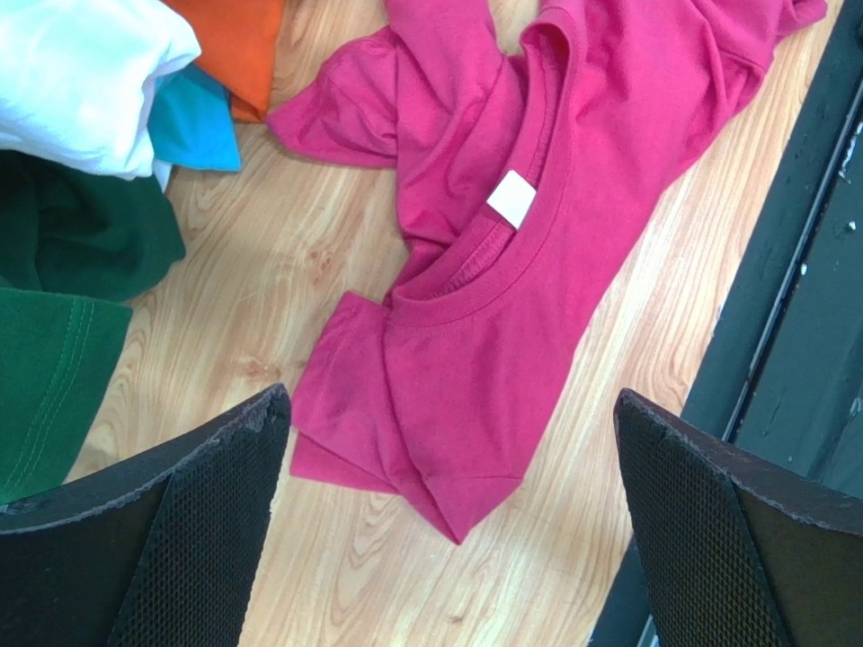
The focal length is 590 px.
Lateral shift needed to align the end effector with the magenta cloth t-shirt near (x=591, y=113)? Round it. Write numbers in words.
Nine centimetres to the right.
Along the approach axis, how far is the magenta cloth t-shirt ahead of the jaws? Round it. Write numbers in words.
Twenty-seven centimetres.
